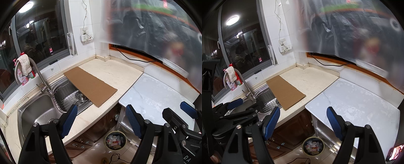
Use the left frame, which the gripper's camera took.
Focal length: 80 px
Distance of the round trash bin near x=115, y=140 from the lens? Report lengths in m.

Its depth is about 0.735 m.

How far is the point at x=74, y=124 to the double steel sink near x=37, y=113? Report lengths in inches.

They're about 20.1 in apart.

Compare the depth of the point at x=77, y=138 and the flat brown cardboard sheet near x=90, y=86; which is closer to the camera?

Closer: the point at x=77, y=138

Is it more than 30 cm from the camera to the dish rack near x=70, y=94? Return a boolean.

True

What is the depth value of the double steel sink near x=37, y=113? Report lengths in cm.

52.6 cm.

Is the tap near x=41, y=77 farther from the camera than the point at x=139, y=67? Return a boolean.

False

